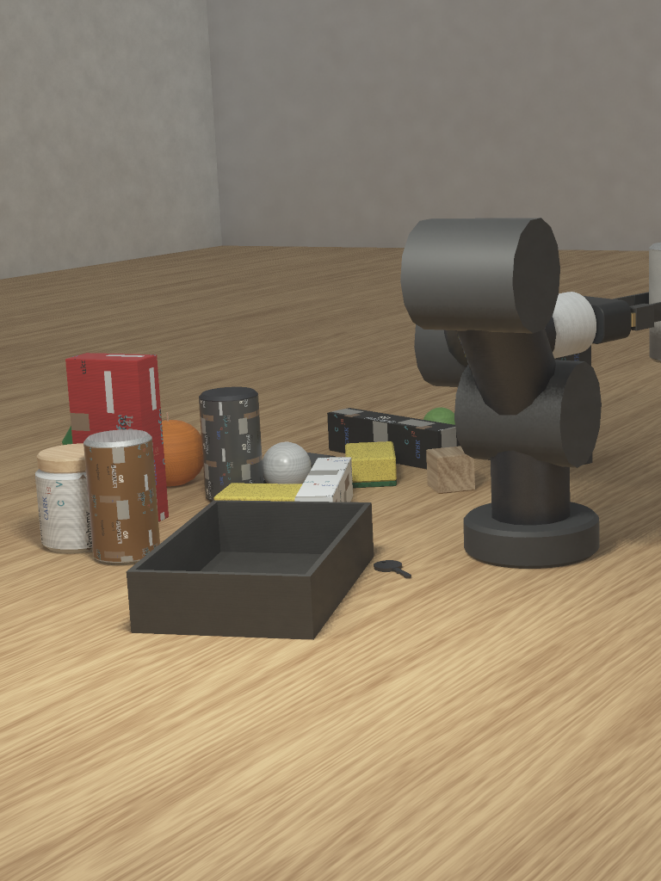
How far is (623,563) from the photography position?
137.6cm

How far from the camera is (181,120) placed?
4894 mm

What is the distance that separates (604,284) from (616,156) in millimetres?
860

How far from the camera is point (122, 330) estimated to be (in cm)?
310.8

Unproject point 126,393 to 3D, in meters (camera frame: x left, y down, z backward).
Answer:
(0.213, -0.049, -1.556)

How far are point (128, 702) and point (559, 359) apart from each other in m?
0.791

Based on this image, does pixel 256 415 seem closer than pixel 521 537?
No

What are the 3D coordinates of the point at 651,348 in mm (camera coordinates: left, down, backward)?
(-370, -106, -1722)

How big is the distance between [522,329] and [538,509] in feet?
0.652

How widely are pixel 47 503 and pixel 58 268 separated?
10.239 ft

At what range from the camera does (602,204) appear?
426.7 centimetres

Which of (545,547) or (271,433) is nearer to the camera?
(545,547)

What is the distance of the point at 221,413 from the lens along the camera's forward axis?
5.344 ft

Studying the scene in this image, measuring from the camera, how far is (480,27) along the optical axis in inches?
172.44

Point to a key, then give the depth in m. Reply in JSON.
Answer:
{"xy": [391, 567], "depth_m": 1.386}

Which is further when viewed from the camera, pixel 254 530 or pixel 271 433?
pixel 271 433

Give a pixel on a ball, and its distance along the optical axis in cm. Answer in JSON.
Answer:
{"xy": [286, 464], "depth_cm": 166.8}

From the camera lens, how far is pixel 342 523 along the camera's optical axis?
4.687ft

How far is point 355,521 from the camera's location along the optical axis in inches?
53.52
